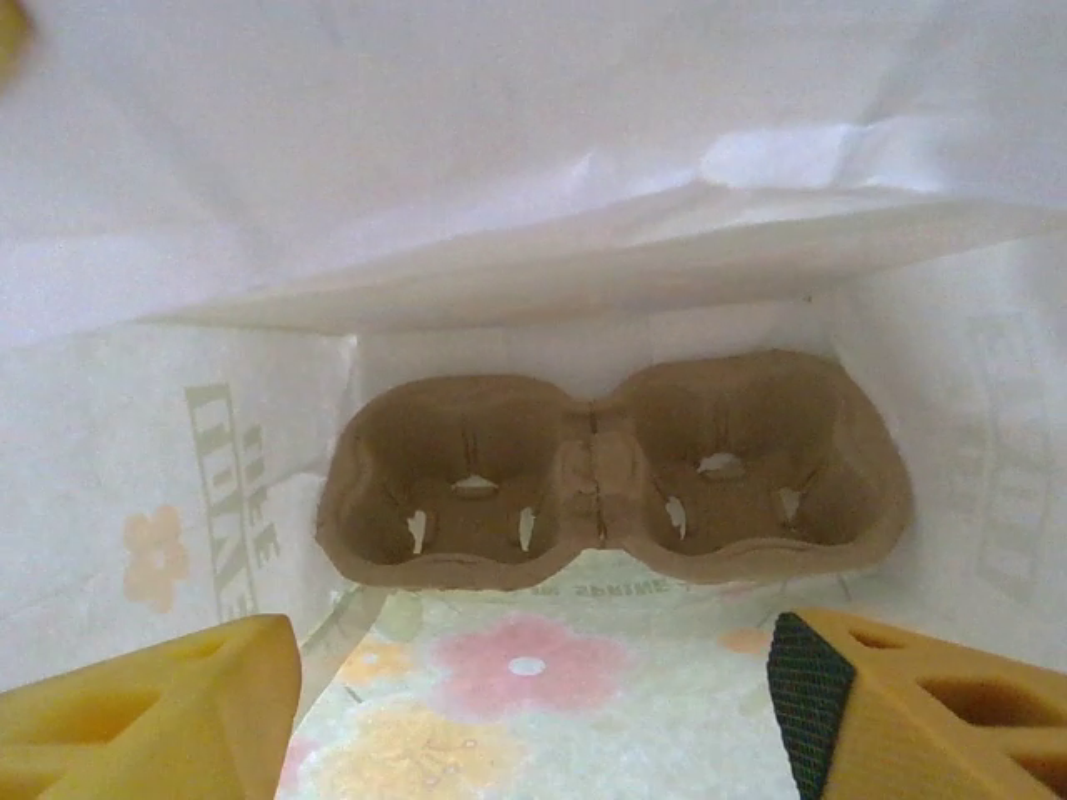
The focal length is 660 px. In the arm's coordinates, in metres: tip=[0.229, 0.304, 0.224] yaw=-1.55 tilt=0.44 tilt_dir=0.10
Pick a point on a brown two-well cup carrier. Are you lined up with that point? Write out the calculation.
Brown two-well cup carrier: at (609, 467)
Where the gripper would land: (549, 486)
Offset right in the picture: about 0.022 m
Offset up in the picture: about 0.008 m
Picture right, in the arm's axes = (cos(yaw), sin(yaw)) = (cos(-1.55), sin(-1.55)) = (0.021, -1.000)
Picture up, in the arm's axes = (-sin(yaw), cos(yaw)) = (1.000, 0.021)
Move = offset right * picture right + offset up * picture up = 0.022 * (0.021, -1.000) + 0.008 * (1.000, 0.021) = (0.008, -0.022) m
Goal = tip + move = (0.229, 0.304) + (0.008, -0.022) = (0.237, 0.282) m
Length of the move = sqrt(0.008^2 + (-0.022)^2) = 0.023 m
Lined up (within 0.02 m)? 0.023 >= 0.02, so no
